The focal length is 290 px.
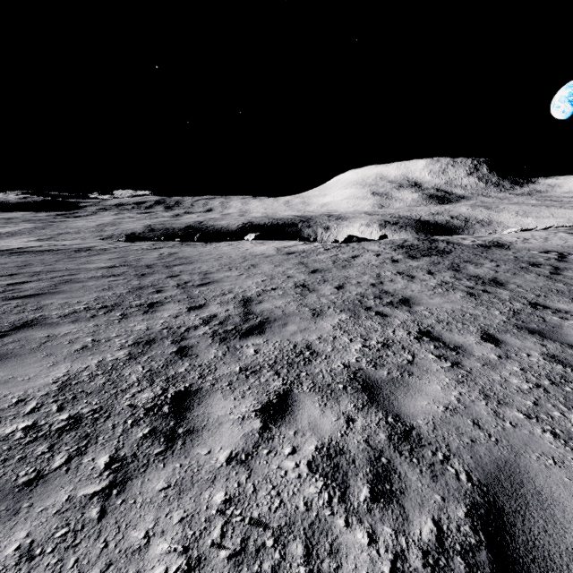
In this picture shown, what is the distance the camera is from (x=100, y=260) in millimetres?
13125

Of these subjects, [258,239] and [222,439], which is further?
[258,239]

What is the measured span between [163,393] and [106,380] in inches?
32.5

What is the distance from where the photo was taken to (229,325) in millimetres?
5504

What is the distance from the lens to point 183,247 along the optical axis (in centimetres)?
1802

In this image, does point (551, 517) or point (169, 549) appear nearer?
point (169, 549)

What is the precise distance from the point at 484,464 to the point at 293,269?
917 cm

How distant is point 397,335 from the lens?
16.5ft

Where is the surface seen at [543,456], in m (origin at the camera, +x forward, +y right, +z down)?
(2.44, 2.20, 1.45)

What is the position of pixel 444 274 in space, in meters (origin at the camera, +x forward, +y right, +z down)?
(10.20, 5.62, -0.43)

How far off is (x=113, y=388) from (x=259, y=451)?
200 cm

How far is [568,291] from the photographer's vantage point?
8000mm

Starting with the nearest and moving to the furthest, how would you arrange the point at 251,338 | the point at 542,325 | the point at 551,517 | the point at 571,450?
the point at 551,517 → the point at 571,450 → the point at 251,338 → the point at 542,325

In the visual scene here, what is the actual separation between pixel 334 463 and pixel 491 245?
18563mm

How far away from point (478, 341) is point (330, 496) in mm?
4071

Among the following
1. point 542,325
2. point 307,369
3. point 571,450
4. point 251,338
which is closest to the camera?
point 571,450

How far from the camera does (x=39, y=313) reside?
18.6 feet

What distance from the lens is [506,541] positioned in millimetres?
1769

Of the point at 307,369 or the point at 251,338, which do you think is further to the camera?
the point at 251,338

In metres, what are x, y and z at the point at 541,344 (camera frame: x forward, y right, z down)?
(4.80, 4.26, 0.97)

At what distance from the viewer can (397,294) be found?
26.0ft

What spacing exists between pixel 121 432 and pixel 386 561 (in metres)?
2.33

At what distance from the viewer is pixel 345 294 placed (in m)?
7.79
